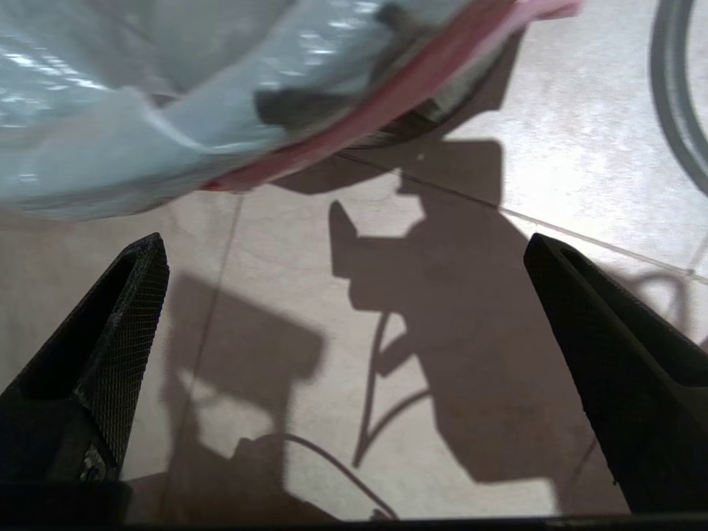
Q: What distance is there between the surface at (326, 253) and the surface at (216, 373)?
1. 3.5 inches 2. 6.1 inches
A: 2
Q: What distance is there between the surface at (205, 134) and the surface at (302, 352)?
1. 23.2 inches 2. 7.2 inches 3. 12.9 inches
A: 3
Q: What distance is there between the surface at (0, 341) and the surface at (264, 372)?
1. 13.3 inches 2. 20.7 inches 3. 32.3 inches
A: 1
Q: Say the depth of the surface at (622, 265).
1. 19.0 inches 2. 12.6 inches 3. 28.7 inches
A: 2
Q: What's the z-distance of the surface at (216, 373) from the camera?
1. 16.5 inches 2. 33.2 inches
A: 1
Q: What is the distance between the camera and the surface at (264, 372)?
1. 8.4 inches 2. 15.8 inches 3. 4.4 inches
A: 2
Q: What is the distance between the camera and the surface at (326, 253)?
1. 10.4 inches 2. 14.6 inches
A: 2
